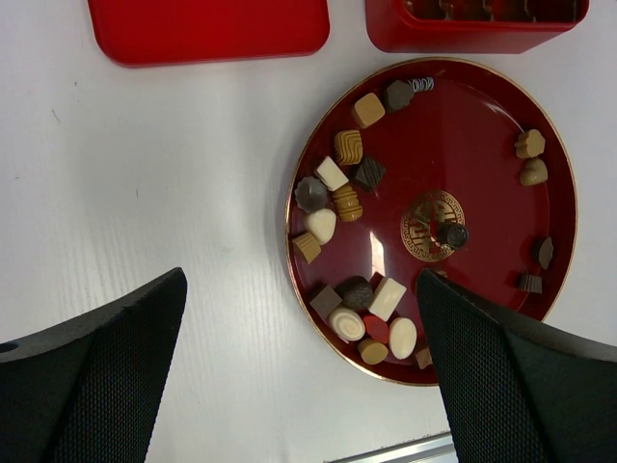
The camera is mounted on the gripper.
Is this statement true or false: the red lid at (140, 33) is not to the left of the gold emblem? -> false
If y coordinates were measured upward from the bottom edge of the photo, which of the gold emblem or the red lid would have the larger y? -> the red lid
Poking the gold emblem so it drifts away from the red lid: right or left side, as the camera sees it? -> left
